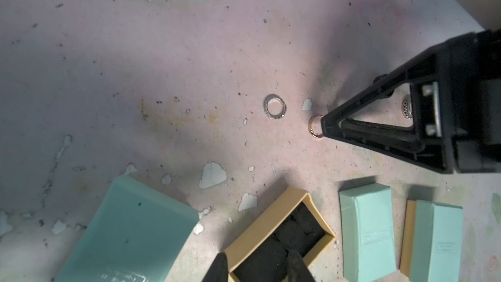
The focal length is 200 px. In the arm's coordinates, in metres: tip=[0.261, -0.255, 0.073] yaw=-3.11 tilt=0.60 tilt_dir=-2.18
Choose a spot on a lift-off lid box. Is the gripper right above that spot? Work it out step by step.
Lift-off lid box: pixel (281, 237)
Where the gripper would land: (228, 213)
Offset right in the picture ≈ 0.036 m
Offset up in the picture ≈ -0.014 m
Picture right, in the arm's axes = (cos(yaw), sin(yaw)) = (cos(-3.11), sin(-3.11)) = (-1.000, -0.032)
Picture up, in the arm's axes = (-sin(yaw), cos(yaw)) = (0.032, -1.000)
Move = offset right · picture right + offset up · picture up = 0.036 · (-1.000, -0.032) + (-0.014) · (0.032, -1.000) = (-0.036, 0.013) m
New position = tip + move = (0.261, -0.255) + (-0.036, 0.013) = (0.225, -0.242) m
Distance to move = √((-0.036)² + 0.013²) = 0.038 m
Lined up (within 0.02 m)? 0.038 ≥ 0.02, so no
